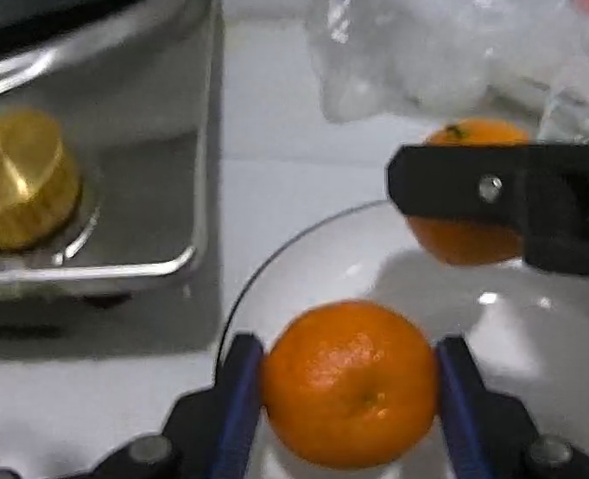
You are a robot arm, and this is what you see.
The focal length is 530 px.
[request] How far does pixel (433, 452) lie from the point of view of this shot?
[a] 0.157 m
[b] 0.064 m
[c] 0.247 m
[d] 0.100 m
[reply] a
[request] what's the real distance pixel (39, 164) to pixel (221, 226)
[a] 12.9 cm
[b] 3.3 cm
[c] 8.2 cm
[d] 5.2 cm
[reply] a
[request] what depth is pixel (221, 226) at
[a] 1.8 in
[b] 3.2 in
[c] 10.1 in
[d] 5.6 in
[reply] c
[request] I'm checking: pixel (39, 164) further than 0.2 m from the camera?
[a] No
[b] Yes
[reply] a
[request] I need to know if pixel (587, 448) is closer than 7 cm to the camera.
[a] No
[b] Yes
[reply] a
